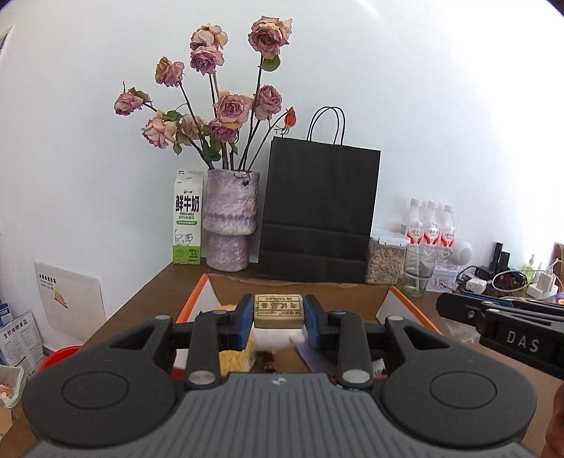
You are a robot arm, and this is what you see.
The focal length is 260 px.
Input: From the middle of the image, which direction, right or left, should a sideways sweep go so that it meets the open red cardboard box at (192,299) on its way to the border?
Output: left
Input: To find the milk carton at (188,218) in a copy of this photo rotated 180 degrees, should you look on the left or right?
Output: right
Input: Which way should the milk carton at (188,218) slide to reach the farther side edge of the photo, left or right?
Output: right
